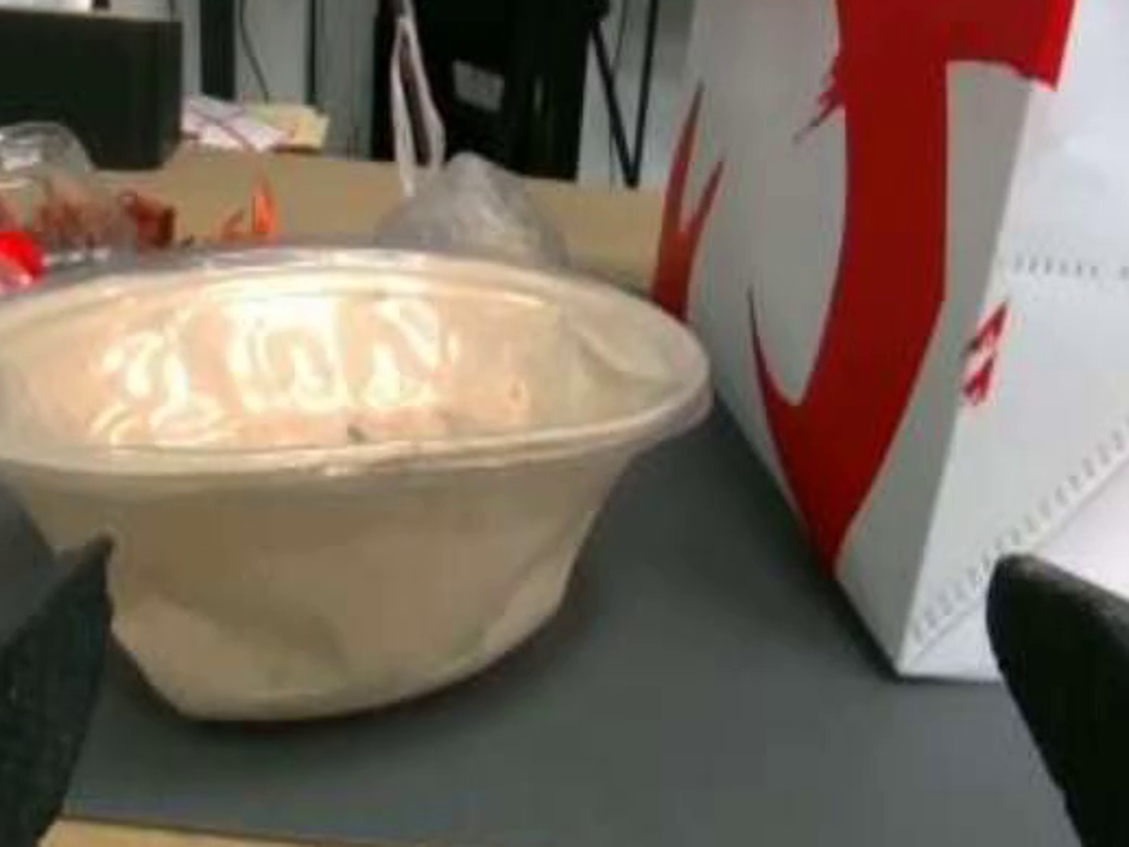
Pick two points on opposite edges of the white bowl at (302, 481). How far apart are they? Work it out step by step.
Real size ≈ 13.5 cm
Endpoints: (302, 247), (302, 714)
Size in pixels = 714 − 247 = 467 px
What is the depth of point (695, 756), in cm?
28.9
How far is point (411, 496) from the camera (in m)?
0.239
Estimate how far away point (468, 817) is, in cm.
26.3
